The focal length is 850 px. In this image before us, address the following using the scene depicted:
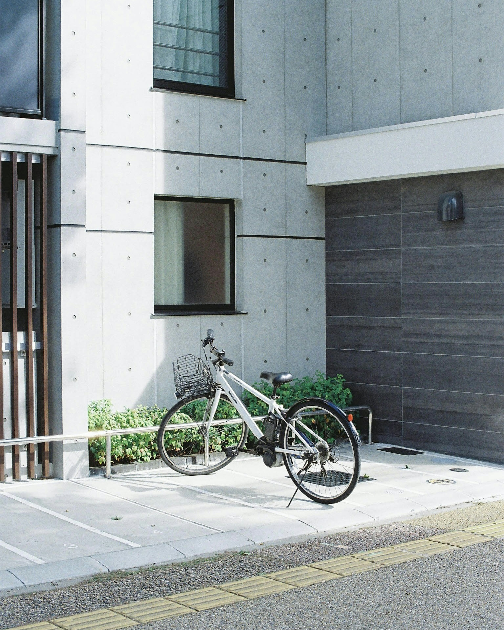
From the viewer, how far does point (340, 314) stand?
10609 millimetres

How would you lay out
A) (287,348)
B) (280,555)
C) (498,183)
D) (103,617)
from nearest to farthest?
(103,617) → (280,555) → (498,183) → (287,348)

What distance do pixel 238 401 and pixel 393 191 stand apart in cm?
352

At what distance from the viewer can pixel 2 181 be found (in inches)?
327

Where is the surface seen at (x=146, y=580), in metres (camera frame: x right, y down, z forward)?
(-0.65, 1.65, 5.25)

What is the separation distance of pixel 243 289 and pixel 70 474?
327cm

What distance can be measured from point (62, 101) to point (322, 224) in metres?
4.02

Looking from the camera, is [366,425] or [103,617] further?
[366,425]

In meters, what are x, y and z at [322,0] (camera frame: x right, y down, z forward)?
(0.89, -4.01, 10.77)

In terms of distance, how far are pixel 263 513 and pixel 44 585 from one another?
2139 mm

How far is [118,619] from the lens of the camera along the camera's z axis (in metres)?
4.60

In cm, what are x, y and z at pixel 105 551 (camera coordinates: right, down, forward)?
(-100, 161, 575)

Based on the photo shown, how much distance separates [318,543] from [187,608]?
1.56 m

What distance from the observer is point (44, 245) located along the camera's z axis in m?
7.85

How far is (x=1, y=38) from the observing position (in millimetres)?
7641

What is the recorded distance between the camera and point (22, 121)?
768 cm

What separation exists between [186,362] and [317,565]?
2.96 m

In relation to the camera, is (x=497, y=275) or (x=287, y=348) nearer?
(x=497, y=275)

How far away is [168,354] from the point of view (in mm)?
9609

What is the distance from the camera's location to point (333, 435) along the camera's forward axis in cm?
746

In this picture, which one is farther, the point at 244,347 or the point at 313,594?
the point at 244,347

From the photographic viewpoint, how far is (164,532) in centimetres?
622

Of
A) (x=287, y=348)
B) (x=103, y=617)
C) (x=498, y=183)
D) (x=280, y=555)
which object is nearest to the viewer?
(x=103, y=617)
